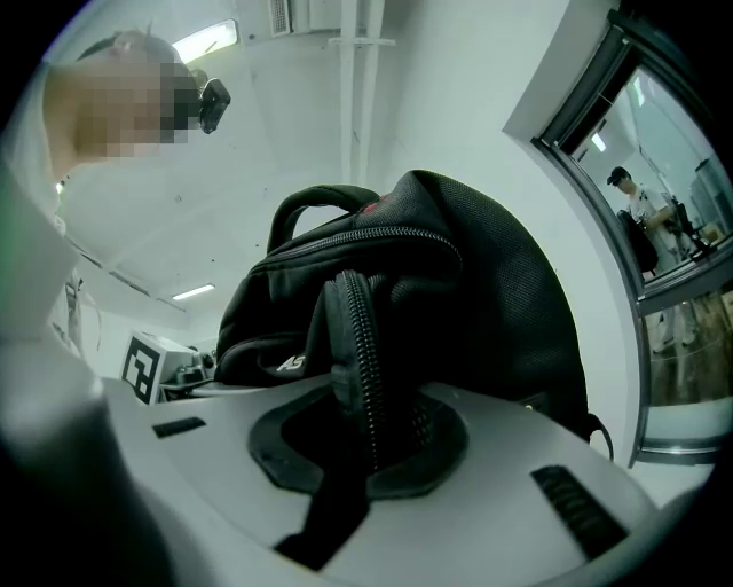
From the surface at (246, 255), how far is the surface at (367, 130)? No need to be exact.
Answer:
My estimate is 10 feet.
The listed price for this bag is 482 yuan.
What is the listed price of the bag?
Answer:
482 yuan
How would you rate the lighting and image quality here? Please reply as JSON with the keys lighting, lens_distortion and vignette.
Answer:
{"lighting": "indoor, bright ceiling lights with a slight greenish tint", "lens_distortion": "strong fisheye curve", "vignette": "dark corners"}
Say how far the surface at (222, 212) is from the backpack near (482, 287). No need to be exact.
Answer:
10 feet or so.
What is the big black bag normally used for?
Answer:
Carrying belongings on your back
From the camera's point of view, which is nearer: the surface at (254, 221) or the surface at (246, 255)?
Answer:
The nearer one is the surface at (254, 221).
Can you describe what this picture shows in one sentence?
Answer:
A fisheye view shows a black zippered backpack close up in front of a gripper in a white room, with a person whose face is blurred at the upper left and a figure in a dark cap visible in the glass at the right.
is the surface at (367, 130) behind the backpack near (482, 287) depth-wise
(yes/no)
Answer:
Yes
